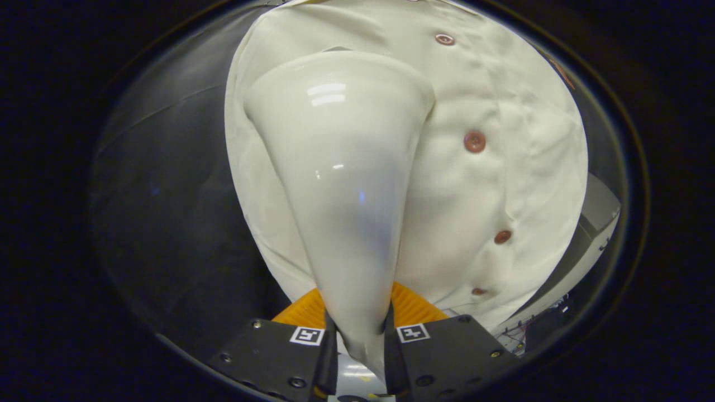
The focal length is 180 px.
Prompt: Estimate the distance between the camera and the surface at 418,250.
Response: The surface at 418,250 has a depth from the camera of 14.9 cm.

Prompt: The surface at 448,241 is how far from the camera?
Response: As far as I can tell, the surface at 448,241 is 14.0 cm from the camera.

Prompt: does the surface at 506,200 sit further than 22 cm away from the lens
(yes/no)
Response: No.

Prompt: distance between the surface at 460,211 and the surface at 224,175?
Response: The Euclidean distance from the surface at 460,211 to the surface at 224,175 measures 34.5 cm.

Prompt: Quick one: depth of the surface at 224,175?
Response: Along the camera's viewing axis, the surface at 224,175 is 24.8 cm out.

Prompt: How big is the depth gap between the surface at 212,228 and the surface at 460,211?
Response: Depth-wise, the surface at 212,228 exceeds the surface at 460,211 by 11.4 cm.

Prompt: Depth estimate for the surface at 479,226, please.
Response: The range from the camera to the surface at 479,226 is 12.8 cm.

